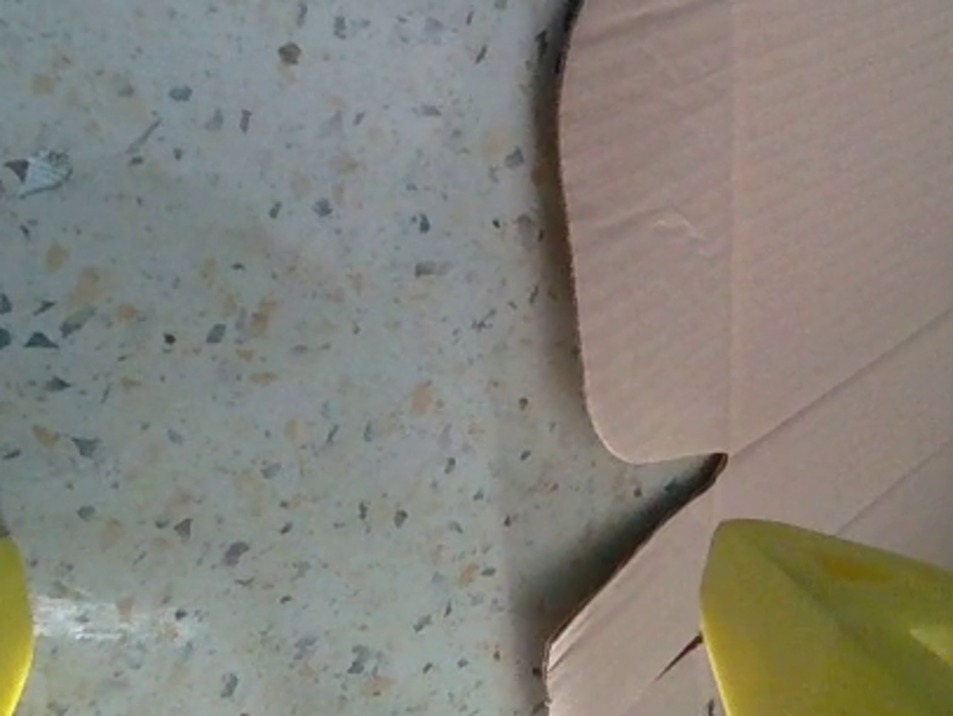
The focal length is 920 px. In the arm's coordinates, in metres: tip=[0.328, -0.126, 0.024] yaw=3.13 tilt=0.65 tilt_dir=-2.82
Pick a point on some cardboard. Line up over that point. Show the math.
Cardboard: at (825, 123)
Spot straight below the gripper: (270, 489)
Gap right in the image ≈ 0.106 m
Gap up in the image ≈ 0.034 m
Image right, in the arm's axes = (cos(yaw), sin(yaw)) = (cos(3.13), sin(3.13)) = (-1.000, 0.012)
Image up, in the arm's axes = (-sin(yaw), cos(yaw)) = (-0.012, -1.000)
Move = gap right × image right + gap up × image up = 0.106 × (-1.000, 0.012) + 0.034 × (-0.012, -1.000) = (-0.106, -0.033) m
New position = tip + move = (0.328, -0.126) + (-0.106, -0.033) = (0.222, -0.159) m
Length of the move = √((-0.106)² + (-0.033)²) = 0.111 m
Lined up already (within 0.02 m)? 0.111 ≥ 0.02, so no
